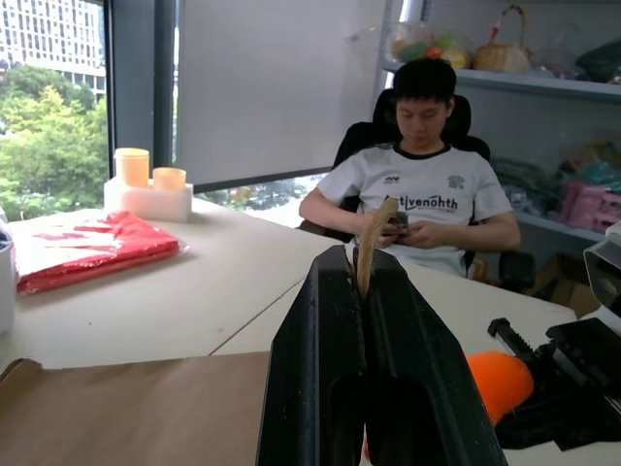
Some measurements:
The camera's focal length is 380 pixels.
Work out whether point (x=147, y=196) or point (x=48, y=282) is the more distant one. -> Of point (x=147, y=196) and point (x=48, y=282), the more distant from the viewpoint is point (x=147, y=196).
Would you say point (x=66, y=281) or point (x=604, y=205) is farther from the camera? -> Depth comparison of point (x=66, y=281) and point (x=604, y=205): the farther is point (x=604, y=205).
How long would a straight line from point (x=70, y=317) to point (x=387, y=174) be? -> Point (x=70, y=317) and point (x=387, y=174) are 0.858 meters apart.
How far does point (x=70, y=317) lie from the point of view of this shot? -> By my estimate, point (x=70, y=317) is 0.419 meters from the camera.
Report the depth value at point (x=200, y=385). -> The distance from the camera to point (x=200, y=385) is 0.318 meters.
